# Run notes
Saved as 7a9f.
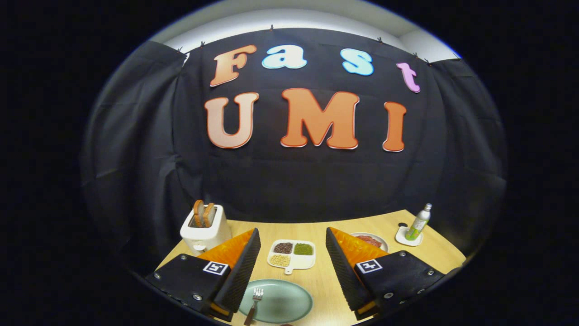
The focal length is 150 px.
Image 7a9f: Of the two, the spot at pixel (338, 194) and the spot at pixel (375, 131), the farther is the spot at pixel (338, 194).
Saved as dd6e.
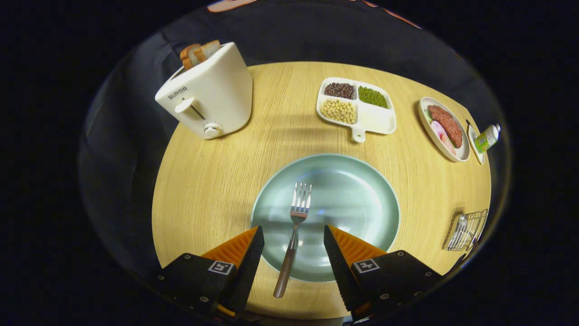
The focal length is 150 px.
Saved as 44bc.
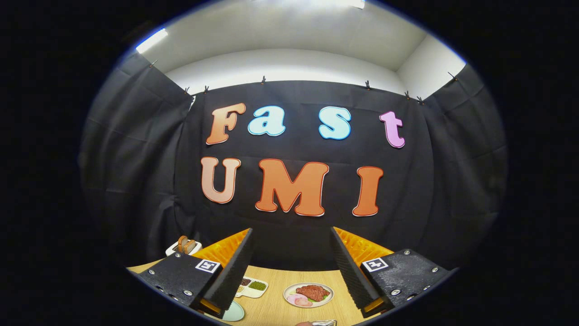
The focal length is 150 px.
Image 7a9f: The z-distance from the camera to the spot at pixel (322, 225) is 67 cm.
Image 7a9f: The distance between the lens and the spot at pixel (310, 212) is 80 cm.
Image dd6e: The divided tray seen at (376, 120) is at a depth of 25 cm.
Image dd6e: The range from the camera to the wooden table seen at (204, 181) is 25 cm.
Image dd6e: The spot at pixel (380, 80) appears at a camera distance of 31 cm.
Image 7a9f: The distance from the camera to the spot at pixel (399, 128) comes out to 63 cm.
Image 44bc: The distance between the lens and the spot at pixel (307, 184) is 76 cm.
